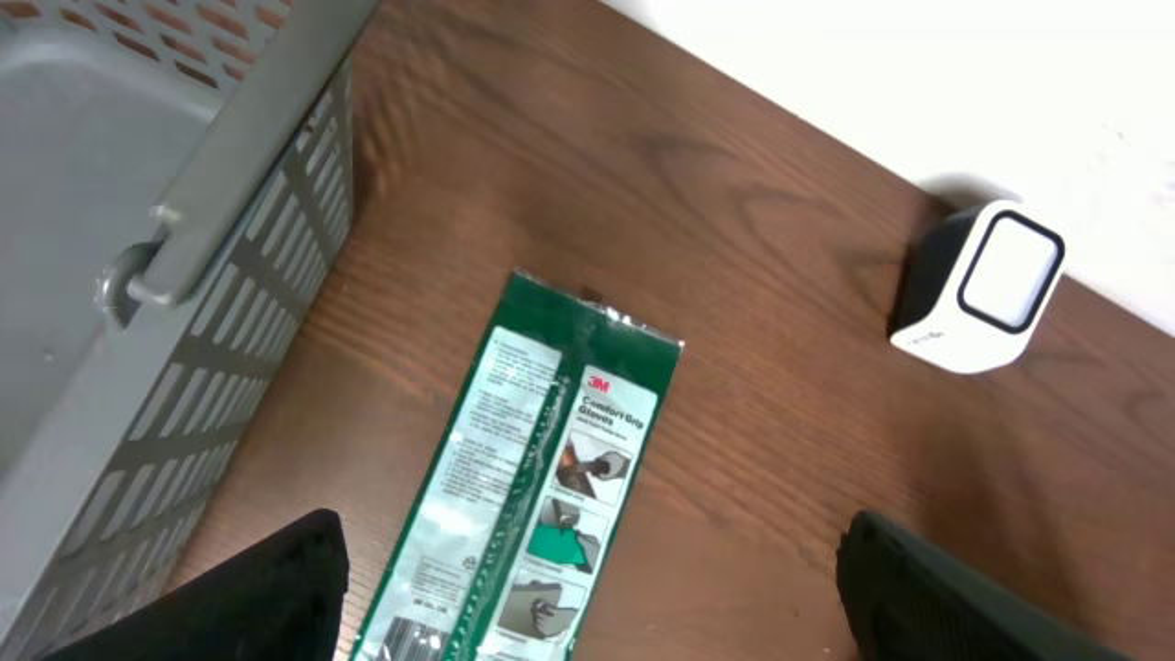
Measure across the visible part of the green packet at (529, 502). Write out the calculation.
Real size ≈ 13.6 cm
Opposite edges: (432, 463), (613, 537)
Size in the image = √((613 − 432)² + (537 − 463)²) = 196 px
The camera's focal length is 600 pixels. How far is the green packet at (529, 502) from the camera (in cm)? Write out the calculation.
Depth = focal length × real size ÷ size in the image = 600 × 13.6 ÷ 196 = 41.6 cm
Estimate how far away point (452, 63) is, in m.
0.456
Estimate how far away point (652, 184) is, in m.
0.483
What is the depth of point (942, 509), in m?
0.501
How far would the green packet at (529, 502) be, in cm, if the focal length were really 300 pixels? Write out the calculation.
Depth = focal length × real size ÷ size in the image = 300 × 13.6 ÷ 196 = 20.8 cm
